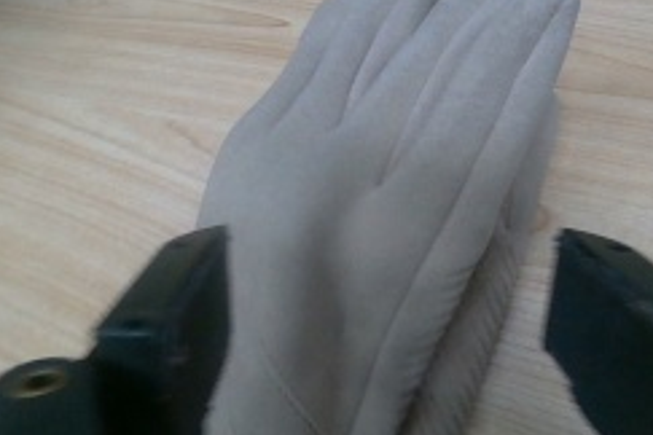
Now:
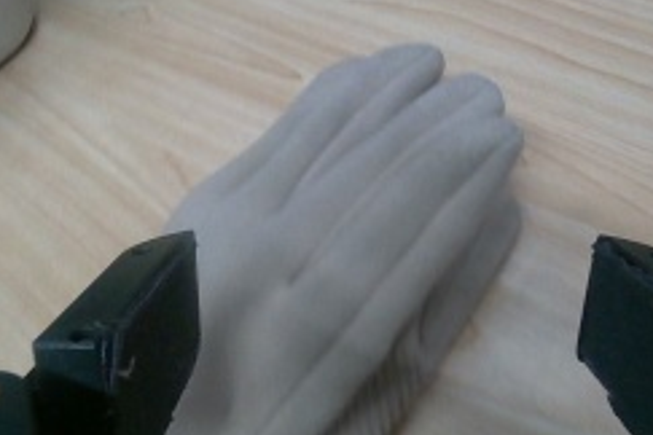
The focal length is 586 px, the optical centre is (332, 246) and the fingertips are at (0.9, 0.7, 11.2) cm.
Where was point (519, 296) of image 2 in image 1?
[577, 173]
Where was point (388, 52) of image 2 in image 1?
out of view
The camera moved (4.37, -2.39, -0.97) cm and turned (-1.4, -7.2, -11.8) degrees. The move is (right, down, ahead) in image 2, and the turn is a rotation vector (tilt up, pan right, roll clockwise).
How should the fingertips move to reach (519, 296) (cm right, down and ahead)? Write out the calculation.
Same point in image 1: (577, 173)
Lens distortion: small
Without the rotation = (577, 173) rotated by (1.4, 7.2, 11.8) degrees = (681, 216)
Disparity in x = 681 - 519 = 162 px
Pixels from centre = 681 - 332 = 349 px
Depth = (focal length * move right - pixels from centre * move ahead) / disparity = (586 * 4.37 - 349 * (-0.97)) / 162 = (2560.82 - (-338.53)) / 162 = 2899.35 / 162 = 17.9 cm
Right of the camera = (x - centre x) * depth / focal length = (519 - 332) * 17.9 / 586 = 5.7 cm
Down from the camera = (y - centre y) * depth / focal length = (296 - 246) * 17.9 / 586 = 1.5 cm
From the fingertips = (right, down, depth) - fingertips = (5.7, 1.5, 17.9) - (0.9, 0.7, 11.2) = (4.8, 0.8, 6.7) cm
Would the fingertips close on that exact spot? no
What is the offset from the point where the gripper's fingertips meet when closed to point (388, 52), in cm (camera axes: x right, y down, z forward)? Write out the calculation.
Same point in image 1: out of view, so can't triangulate
Estimated depth ≈ 19.8 cm
Right of the camera = (x - centre x) * depth / focal length = (388 - 332) * 19.8 / 586 = 1.9 cm
Down from the camera = (y - centre y) * depth / focal length = (52 - 246) * 19.8 / 586 = -6.6 cm
From the fingertips = (right, down, depth) - fingertips = (1.9, -6.6, 19.8) - (0.9, 0.7, 11.2) = (1.0, -7.3, 8.6) cm
Would the fingertips close on that exact spot? no
